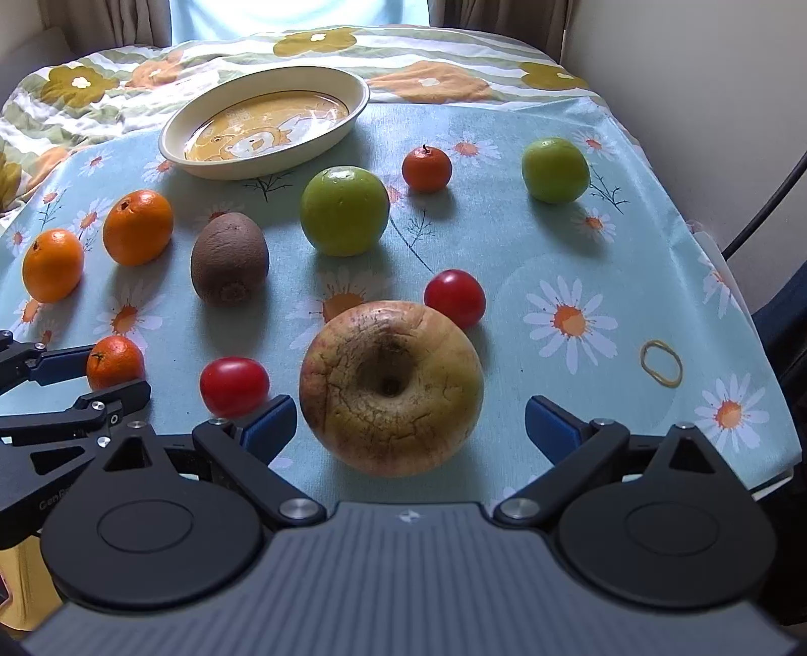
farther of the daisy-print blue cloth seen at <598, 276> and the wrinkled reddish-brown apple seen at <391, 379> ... daisy-print blue cloth
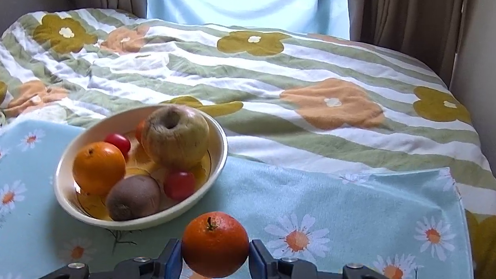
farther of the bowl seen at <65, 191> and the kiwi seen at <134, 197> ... bowl
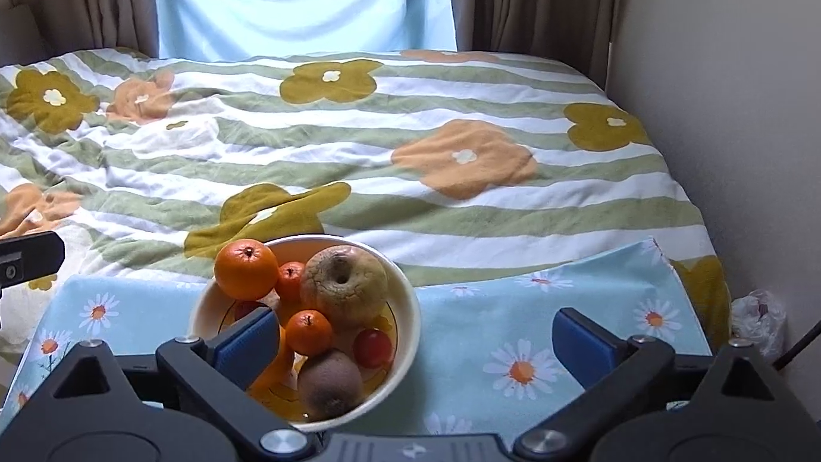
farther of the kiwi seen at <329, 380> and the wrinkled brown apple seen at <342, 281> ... wrinkled brown apple
